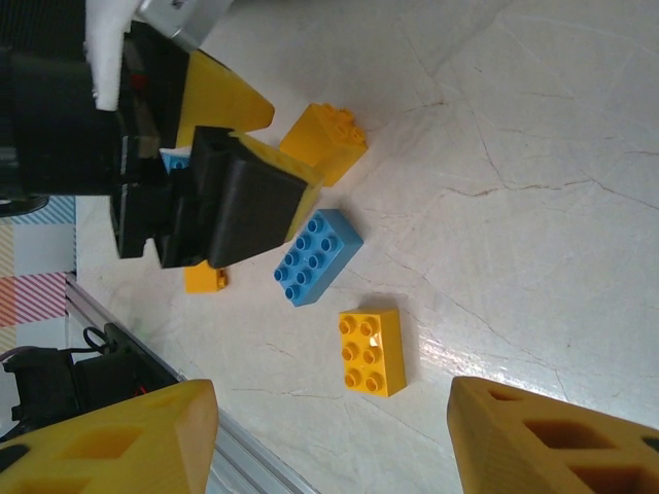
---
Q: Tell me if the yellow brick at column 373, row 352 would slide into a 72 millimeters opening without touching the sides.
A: yes
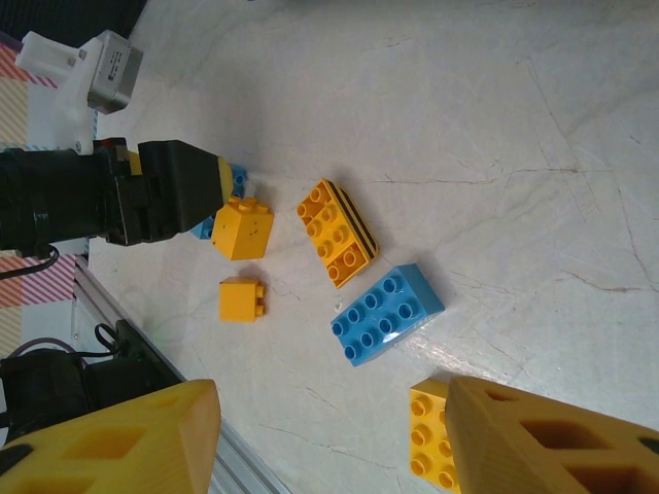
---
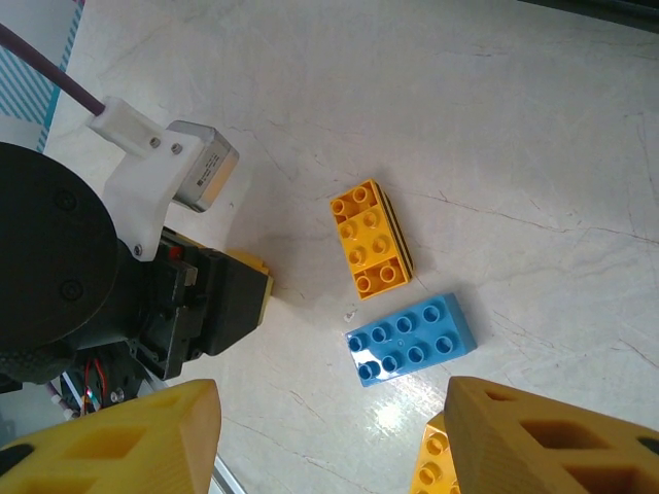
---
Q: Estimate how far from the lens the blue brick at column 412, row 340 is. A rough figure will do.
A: 213 millimeters
